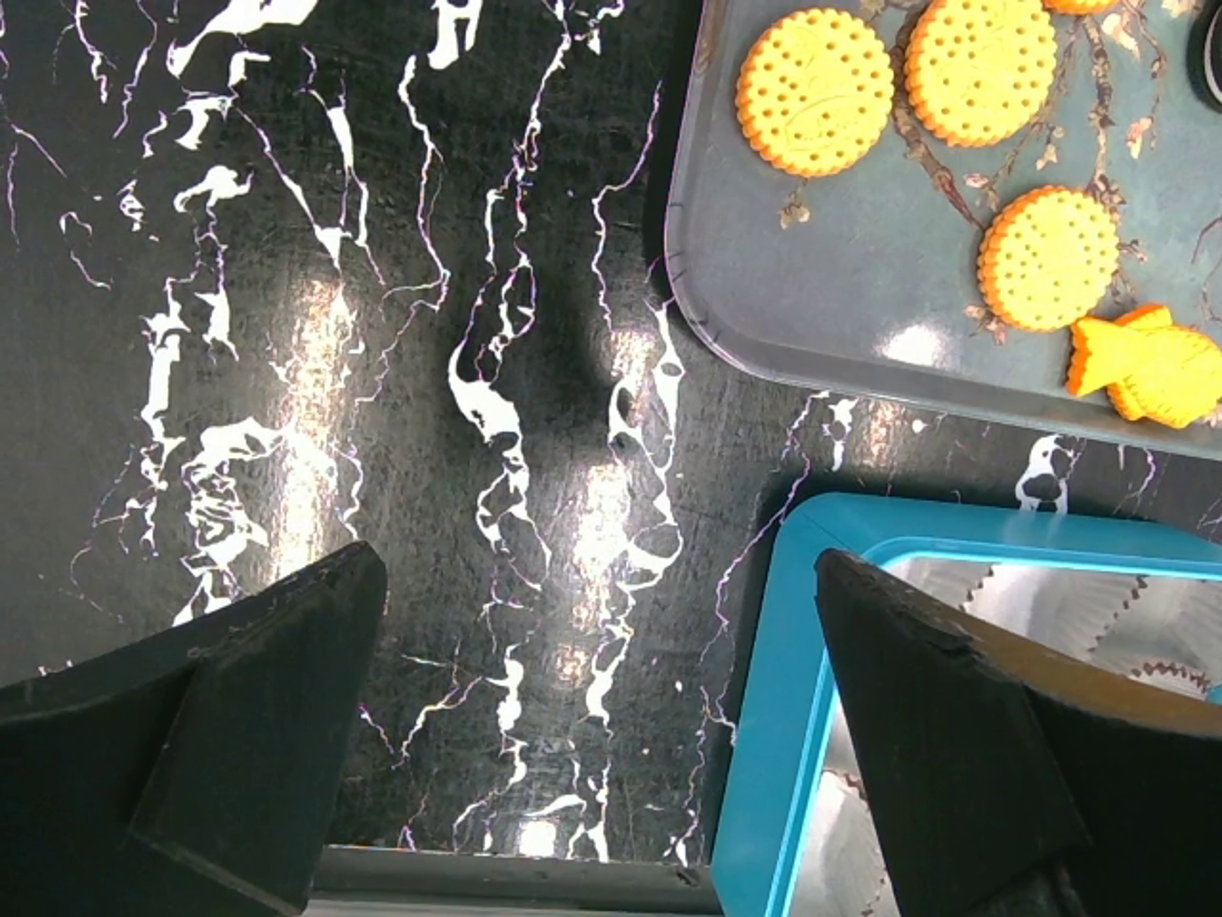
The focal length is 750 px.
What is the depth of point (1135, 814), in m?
0.062
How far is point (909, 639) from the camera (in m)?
0.106
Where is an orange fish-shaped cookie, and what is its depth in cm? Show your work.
Location: (1146, 369)
Endpoints: (1140, 419), (1153, 305)
Apparent span = sqrt((1153 - 1140)^2 + (419 - 305)^2) = 115 px
True span ≈ 4.1 cm
Distance from the camera = focal length * true span / apparent span = 750 * 4.1 / 115 = 26.7 cm
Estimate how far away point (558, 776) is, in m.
0.286
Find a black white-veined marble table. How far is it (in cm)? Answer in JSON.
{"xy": [384, 383], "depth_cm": 24.1}
